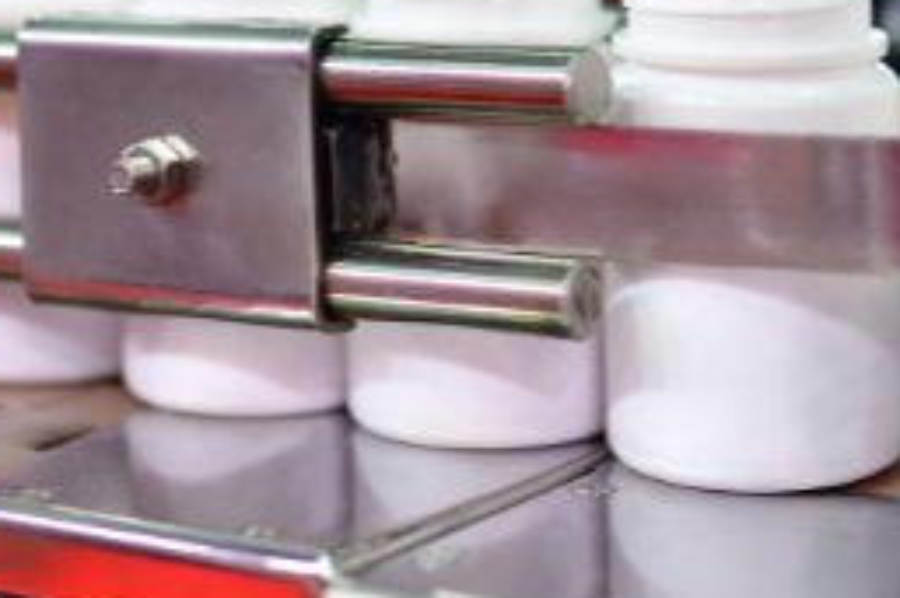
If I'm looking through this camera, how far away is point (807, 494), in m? about 0.578 meters
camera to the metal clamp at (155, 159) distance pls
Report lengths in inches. about 22.8 inches
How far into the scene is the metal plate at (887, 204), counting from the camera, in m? about 0.539 meters
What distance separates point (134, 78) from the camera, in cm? about 58.1 centimeters
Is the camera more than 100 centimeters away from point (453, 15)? no
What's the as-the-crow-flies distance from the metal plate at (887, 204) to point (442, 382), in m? about 0.100 meters
